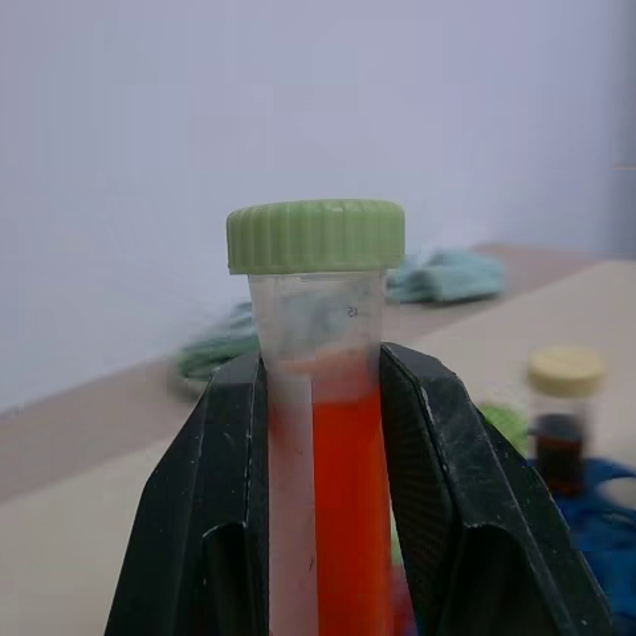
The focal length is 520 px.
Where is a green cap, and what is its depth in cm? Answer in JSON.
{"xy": [316, 237], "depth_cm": 8.4}
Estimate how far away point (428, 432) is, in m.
0.069
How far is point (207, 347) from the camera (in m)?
0.561
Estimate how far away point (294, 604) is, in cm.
9.9
